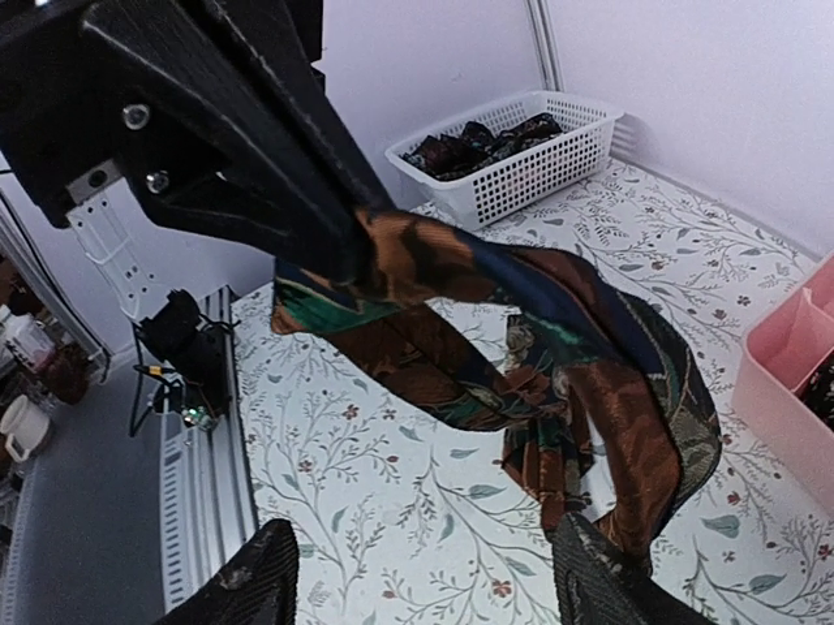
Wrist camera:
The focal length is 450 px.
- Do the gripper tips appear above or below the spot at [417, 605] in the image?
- In the image, the gripper tips are above the spot at [417, 605].
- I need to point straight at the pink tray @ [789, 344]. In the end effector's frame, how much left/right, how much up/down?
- It's 14.1 inches to the right and 3.2 inches down.
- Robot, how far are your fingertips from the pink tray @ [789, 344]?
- That's about 16.8 inches.
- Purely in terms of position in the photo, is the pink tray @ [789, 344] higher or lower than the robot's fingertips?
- The pink tray @ [789, 344] is higher in the photo.
